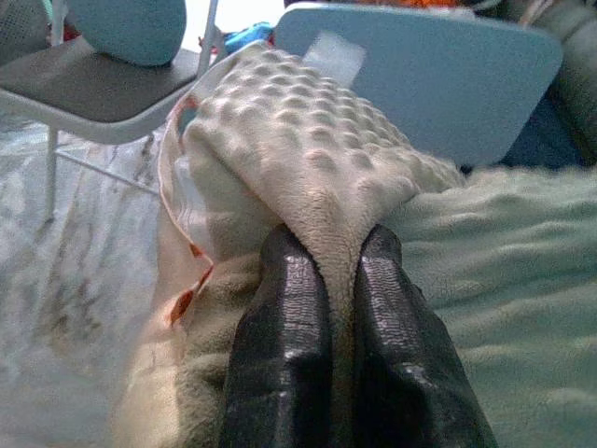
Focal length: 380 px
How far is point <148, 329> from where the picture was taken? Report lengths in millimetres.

99 mm

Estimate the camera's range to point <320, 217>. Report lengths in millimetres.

83 mm

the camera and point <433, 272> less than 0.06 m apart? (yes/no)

no

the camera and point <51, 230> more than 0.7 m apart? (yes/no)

yes

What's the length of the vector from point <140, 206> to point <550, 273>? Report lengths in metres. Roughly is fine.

1.11 m

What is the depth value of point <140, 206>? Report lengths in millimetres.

1073 mm

